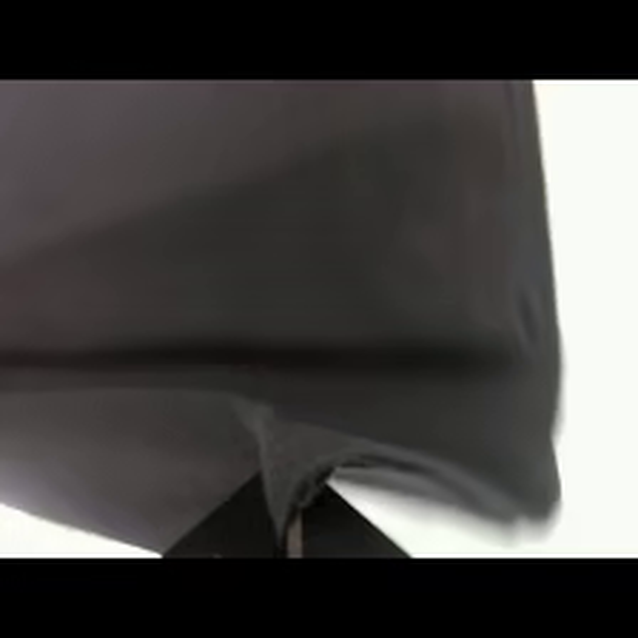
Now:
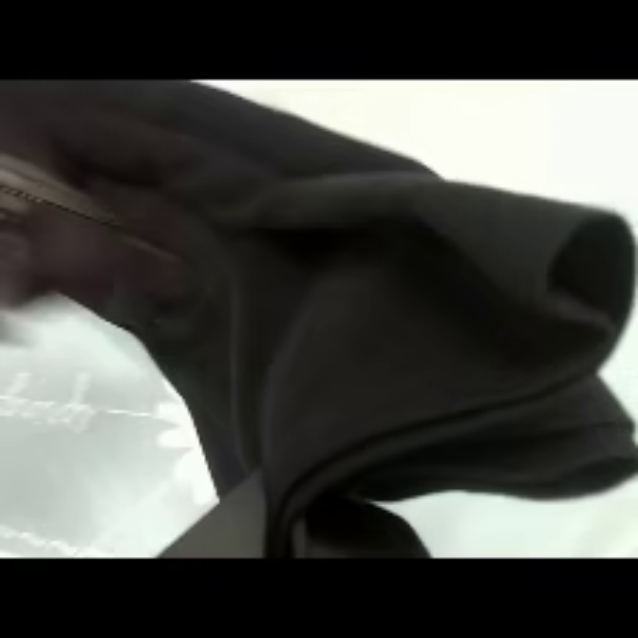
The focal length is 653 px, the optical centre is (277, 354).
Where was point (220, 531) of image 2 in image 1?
on the gripper
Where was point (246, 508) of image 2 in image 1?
on the gripper
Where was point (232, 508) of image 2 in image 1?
on the gripper
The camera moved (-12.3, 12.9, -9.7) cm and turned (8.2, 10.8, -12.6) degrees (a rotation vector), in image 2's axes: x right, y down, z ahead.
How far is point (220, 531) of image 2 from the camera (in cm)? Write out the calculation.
Same point in image 1: it moves with the camera, so can't triangulate
Depth ≈ 14.4 cm
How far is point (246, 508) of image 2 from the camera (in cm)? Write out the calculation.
Same point in image 1: it moves with the camera, so can't triangulate
Depth ≈ 16.2 cm
